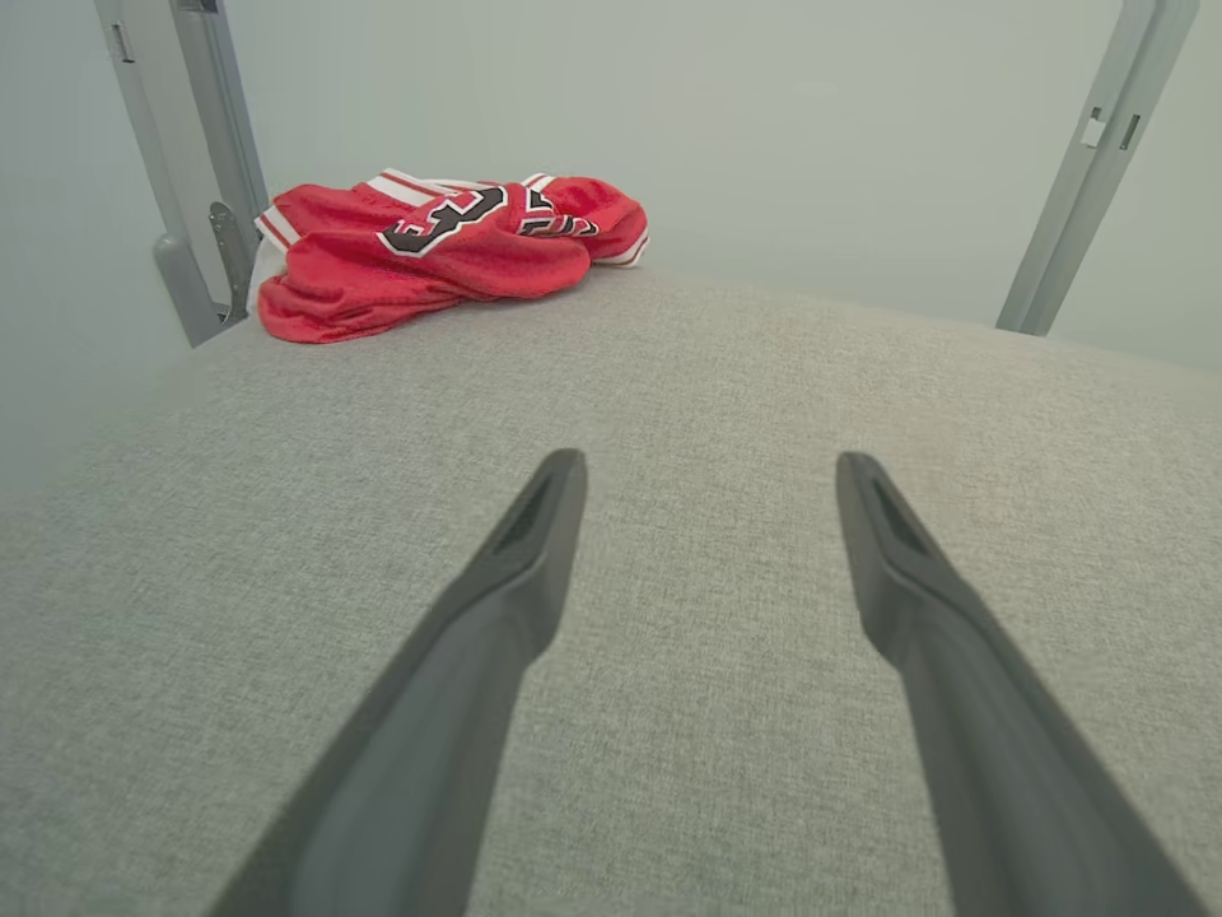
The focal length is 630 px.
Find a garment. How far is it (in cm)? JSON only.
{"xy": [405, 246], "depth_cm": 35.0}
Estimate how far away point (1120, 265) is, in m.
0.717
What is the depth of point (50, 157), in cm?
55.5
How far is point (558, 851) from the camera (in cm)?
16.3
